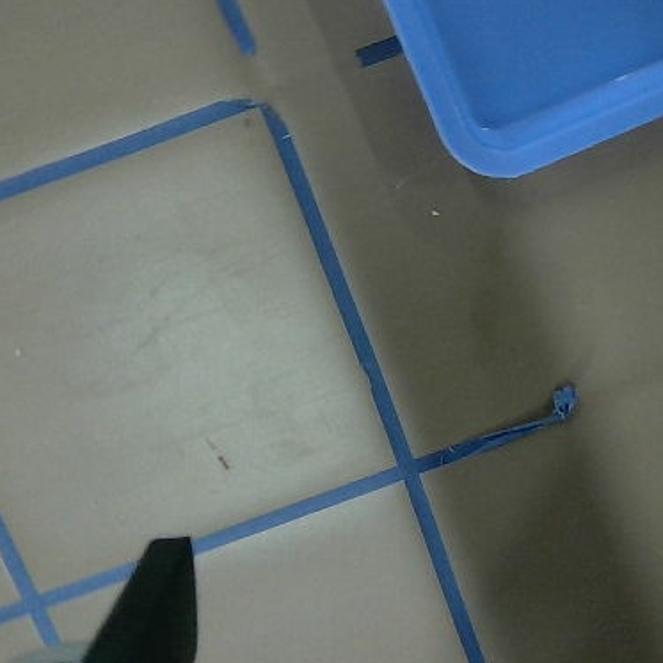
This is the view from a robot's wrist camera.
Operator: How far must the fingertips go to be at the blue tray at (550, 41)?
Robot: About 14.3in.
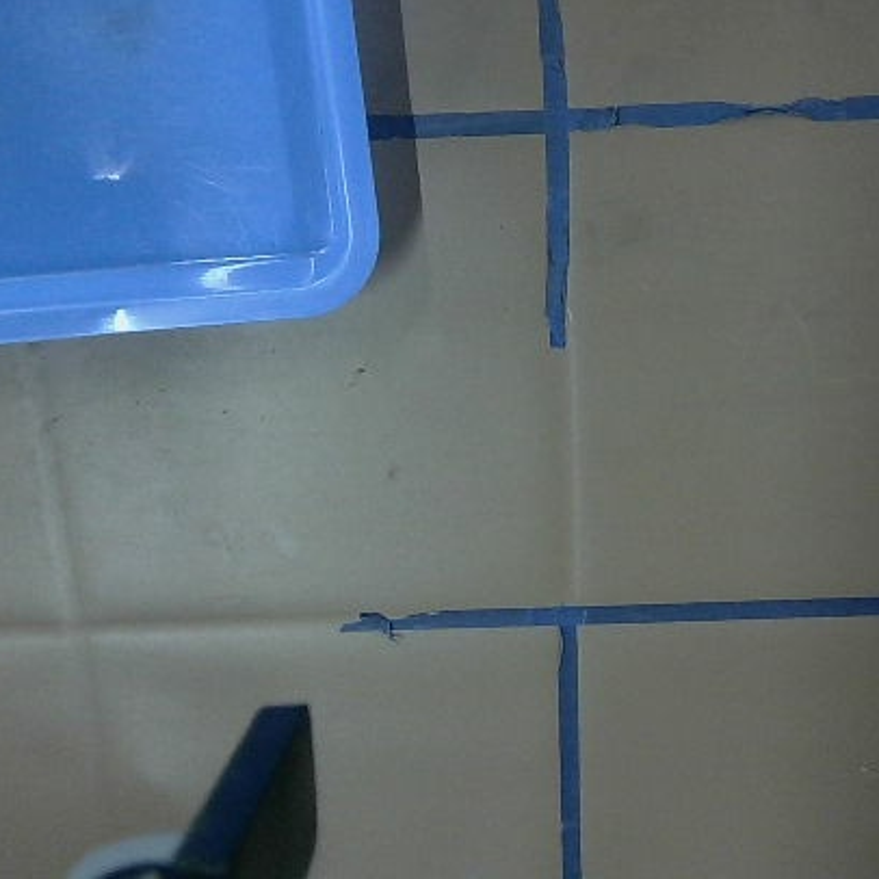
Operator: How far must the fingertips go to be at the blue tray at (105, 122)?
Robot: About 14.8in.
